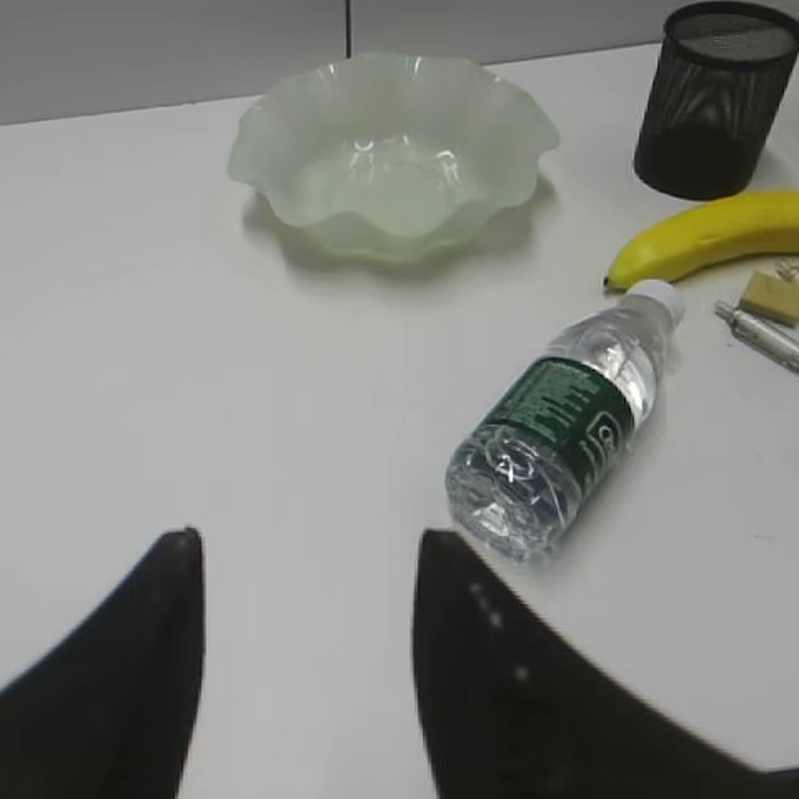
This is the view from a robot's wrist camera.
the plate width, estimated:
21 centimetres
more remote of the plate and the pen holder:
the plate
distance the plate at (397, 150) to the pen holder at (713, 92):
21 centimetres
